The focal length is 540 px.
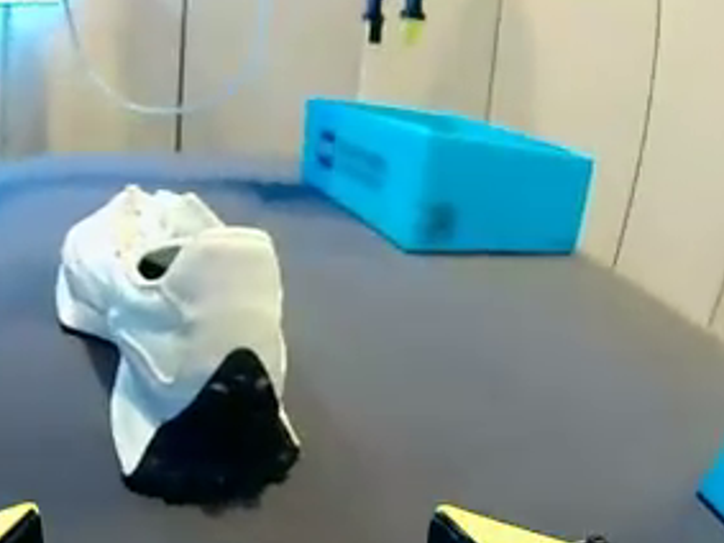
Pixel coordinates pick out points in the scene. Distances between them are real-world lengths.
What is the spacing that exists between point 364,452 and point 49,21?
2045 millimetres

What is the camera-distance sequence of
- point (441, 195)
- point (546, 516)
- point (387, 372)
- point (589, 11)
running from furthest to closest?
1. point (589, 11)
2. point (441, 195)
3. point (387, 372)
4. point (546, 516)

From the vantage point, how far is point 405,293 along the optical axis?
508mm

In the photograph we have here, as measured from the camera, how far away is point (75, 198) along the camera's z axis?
64.4 centimetres

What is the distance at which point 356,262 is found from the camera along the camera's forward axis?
56.1 cm

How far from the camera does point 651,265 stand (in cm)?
242.5

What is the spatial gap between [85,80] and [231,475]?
1987 millimetres

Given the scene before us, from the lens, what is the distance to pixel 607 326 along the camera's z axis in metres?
0.521

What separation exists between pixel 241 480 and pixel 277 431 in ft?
0.098

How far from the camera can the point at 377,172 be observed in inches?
26.43

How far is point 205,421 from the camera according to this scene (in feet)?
0.694

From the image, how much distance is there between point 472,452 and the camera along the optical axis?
30.2cm

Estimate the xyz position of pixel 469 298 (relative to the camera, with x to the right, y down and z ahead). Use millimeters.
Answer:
(106, 25, 524)

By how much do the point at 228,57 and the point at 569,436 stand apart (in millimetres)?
1889

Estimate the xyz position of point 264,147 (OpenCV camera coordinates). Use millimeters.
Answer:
(-360, -482, 2018)

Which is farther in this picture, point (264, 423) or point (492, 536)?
point (264, 423)

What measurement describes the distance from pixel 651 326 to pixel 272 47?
1730 millimetres

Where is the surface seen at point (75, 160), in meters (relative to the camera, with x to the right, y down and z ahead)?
(-0.513, -0.216, 0.872)

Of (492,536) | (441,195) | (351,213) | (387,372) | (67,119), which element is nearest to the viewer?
(492,536)

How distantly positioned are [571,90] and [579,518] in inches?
92.89

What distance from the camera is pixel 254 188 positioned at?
795 millimetres

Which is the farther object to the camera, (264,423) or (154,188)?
(154,188)

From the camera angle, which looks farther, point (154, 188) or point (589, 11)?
point (589, 11)
